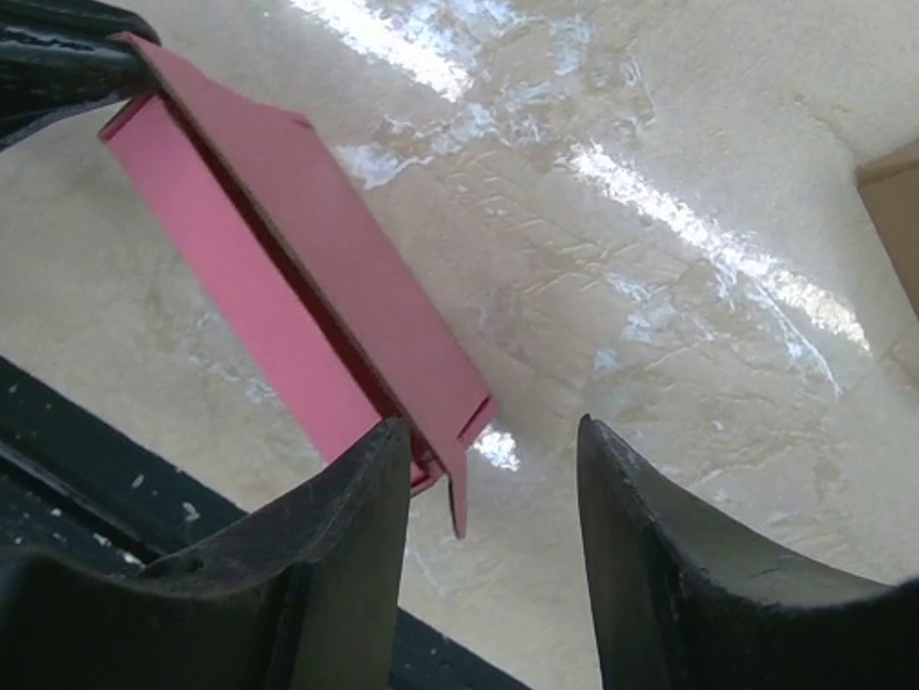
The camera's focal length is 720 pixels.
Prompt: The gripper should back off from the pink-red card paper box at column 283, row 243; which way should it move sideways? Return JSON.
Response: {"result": "right"}

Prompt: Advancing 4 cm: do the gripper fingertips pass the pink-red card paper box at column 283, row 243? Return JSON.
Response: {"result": false}

